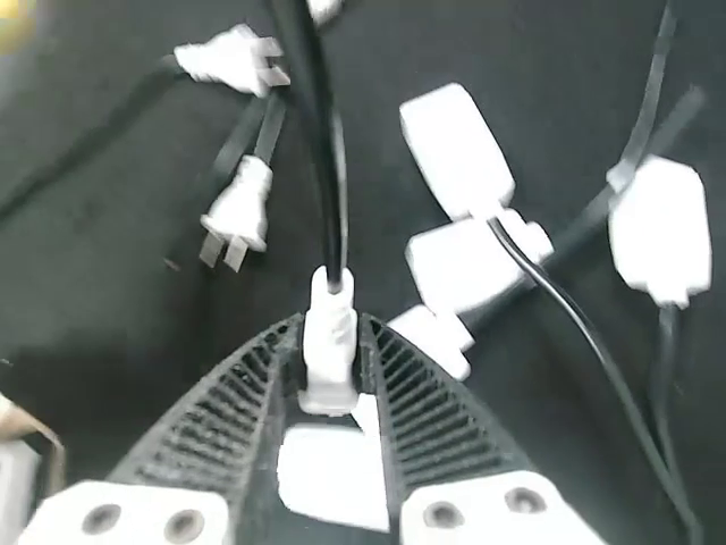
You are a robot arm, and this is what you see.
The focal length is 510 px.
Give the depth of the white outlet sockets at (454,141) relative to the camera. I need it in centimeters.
22.2 cm.
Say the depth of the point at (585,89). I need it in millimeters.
248 mm.
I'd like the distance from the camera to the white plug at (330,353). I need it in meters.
0.123 m.
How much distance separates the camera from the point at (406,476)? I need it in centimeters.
8.4 cm.
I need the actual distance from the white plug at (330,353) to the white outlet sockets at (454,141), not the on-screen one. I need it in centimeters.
13.3 cm.
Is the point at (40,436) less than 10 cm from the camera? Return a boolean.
False
